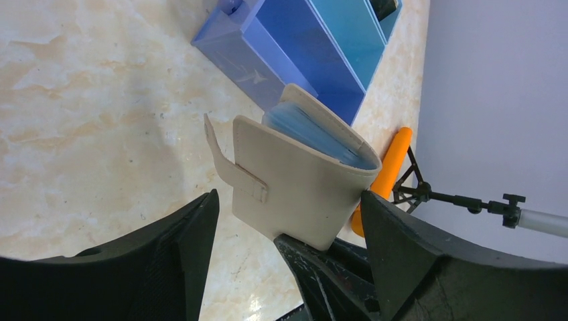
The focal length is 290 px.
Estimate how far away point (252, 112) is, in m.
0.315
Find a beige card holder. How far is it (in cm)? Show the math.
Position in the image: (297, 192)
Endpoints: (233, 128), (353, 209)
Size in the image = √((353 − 233)² + (209 − 128)²) = 145 px
Real size ≈ 8.0 cm
Depth = focal length × real size ÷ size in the image = 290 × 8.0 ÷ 145 = 16.0 cm
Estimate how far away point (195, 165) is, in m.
0.274
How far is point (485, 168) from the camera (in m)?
0.608
